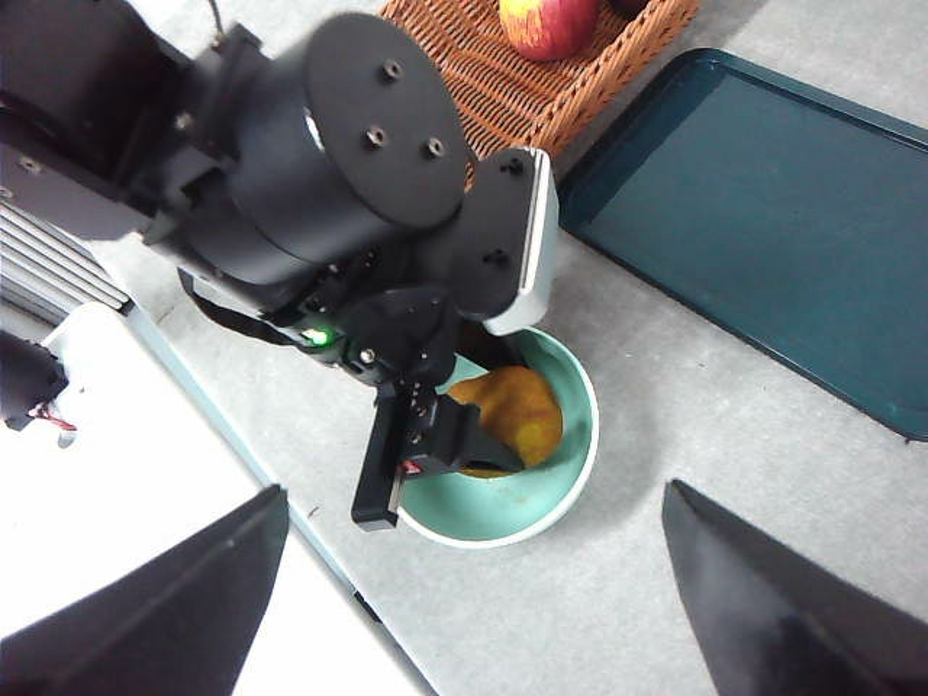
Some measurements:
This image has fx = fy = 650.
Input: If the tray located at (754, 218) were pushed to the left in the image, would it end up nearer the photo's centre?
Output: yes
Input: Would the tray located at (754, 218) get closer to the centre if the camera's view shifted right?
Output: yes
